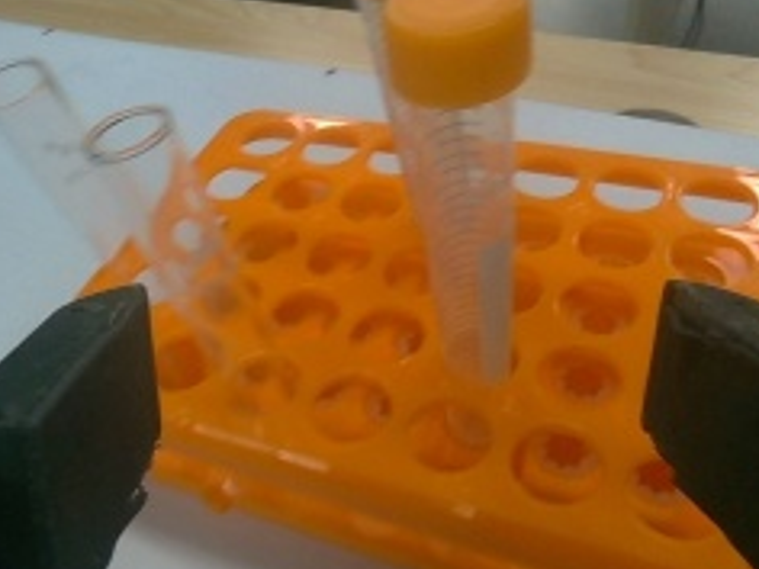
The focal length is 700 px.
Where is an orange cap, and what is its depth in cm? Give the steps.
Location: (455, 17)
Endpoints: (387, 38), (529, 38)
Size in pixels = 529 - 387 = 142 px
Physical size ≈ 1.9 cm
Depth = focal length × physical size / size in pixels = 700 × 1.9 / 142 = 9.4 cm
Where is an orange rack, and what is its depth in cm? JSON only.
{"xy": [496, 487], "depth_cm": 13.9}
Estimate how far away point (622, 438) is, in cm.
14.2
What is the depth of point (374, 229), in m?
0.192
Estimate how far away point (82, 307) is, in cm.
9.1
